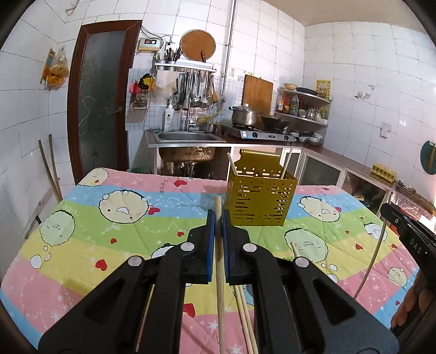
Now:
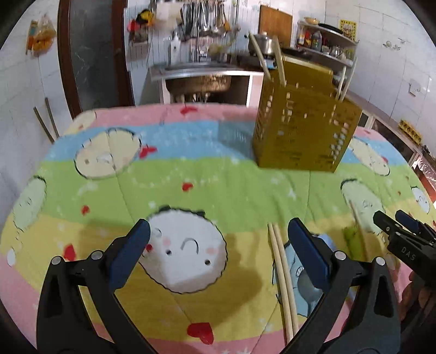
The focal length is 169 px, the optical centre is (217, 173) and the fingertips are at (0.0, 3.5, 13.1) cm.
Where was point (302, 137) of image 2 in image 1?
[253, 205]
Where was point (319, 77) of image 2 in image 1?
[269, 161]
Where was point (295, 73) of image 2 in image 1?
[251, 161]
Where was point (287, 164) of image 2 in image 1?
[245, 222]
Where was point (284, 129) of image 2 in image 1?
[240, 201]
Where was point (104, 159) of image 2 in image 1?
[122, 211]
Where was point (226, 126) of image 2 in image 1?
[206, 196]
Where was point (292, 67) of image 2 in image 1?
[250, 156]
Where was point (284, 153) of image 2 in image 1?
[242, 215]
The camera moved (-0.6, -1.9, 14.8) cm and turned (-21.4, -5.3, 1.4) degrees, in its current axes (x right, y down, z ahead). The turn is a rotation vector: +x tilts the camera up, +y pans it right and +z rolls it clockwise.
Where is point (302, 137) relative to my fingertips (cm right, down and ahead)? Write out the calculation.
Same point in image 1: (253, 205)
Lens distortion: too large to triangulate
Depth by eye ≈ 21.1 cm
Right of the camera ≈ 11.8 cm
Down from the camera ≈ -5.0 cm
Offset = (right, down, depth) − fingertips = (11.8, -5.0, 21.1) − (0.0, 3.5, 13.1) = (11.8, -8.5, 8.0) cm
Between the fingers? no
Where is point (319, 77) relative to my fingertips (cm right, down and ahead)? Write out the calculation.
Same point in image 1: (269, 161)
Lens distortion: too large to triangulate
Depth by eye ≈ 20.9 cm
Right of the camera ≈ 17.0 cm
Down from the camera ≈ -16.1 cm
Offset = (right, down, depth) − fingertips = (17.0, -16.1, 20.9) − (0.0, 3.5, 13.1) = (17.0, -19.6, 7.8) cm
Between the fingers? no
